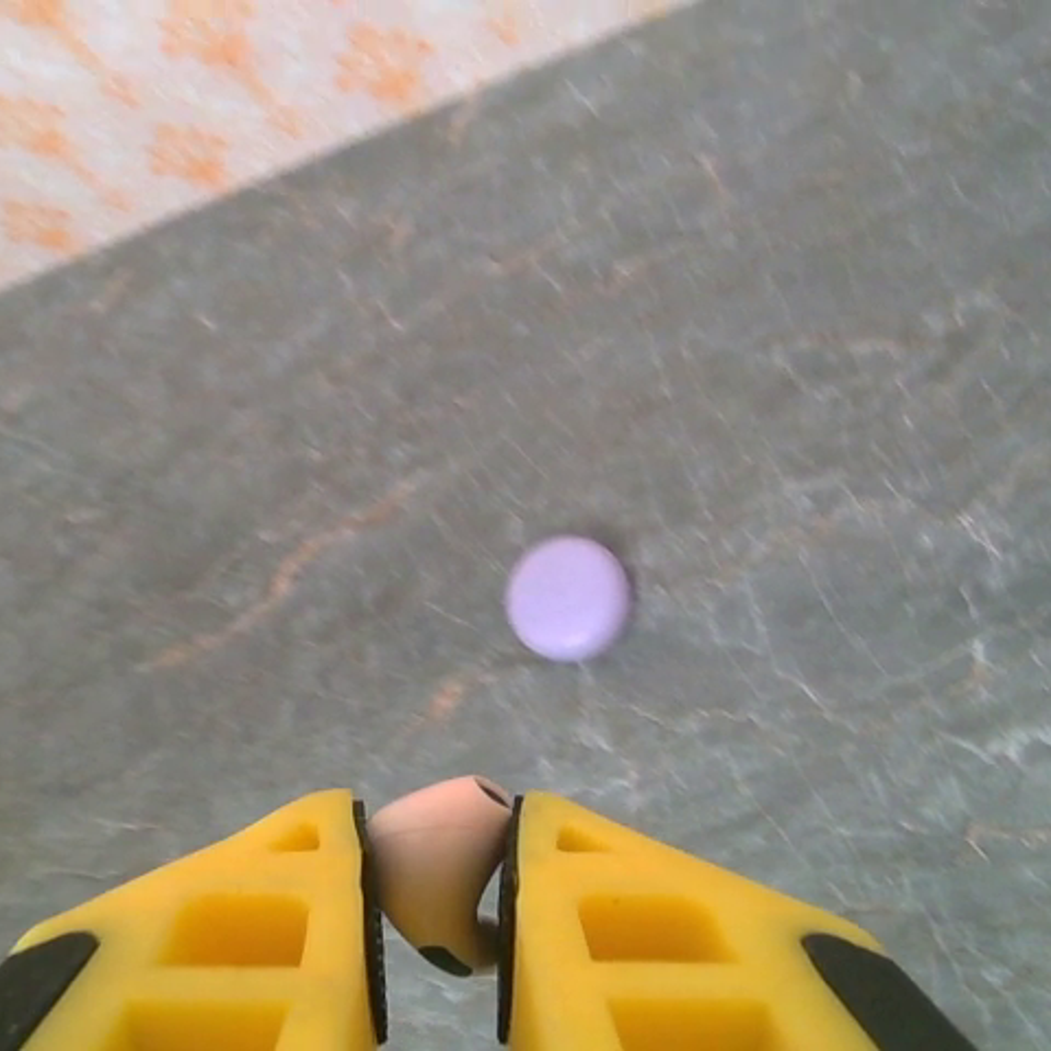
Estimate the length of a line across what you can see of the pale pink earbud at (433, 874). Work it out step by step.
Real span ≈ 1.8 cm
Edges: (425, 958), (443, 782)
Span in the image = √((443 − 425)² + (958 − 782)²) = 177 px
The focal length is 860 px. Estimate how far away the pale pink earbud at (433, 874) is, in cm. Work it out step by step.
Distance = focal length × real span ÷ span in the image = 860 × 1.8 ÷ 177 = 8.7 cm
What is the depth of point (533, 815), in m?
0.084
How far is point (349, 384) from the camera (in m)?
0.452
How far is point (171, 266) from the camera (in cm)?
56.5
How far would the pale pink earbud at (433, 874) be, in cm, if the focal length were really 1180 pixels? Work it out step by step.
Distance = focal length × real span ÷ span in the image = 1180 × 1.8 ÷ 177 = 12.0 cm
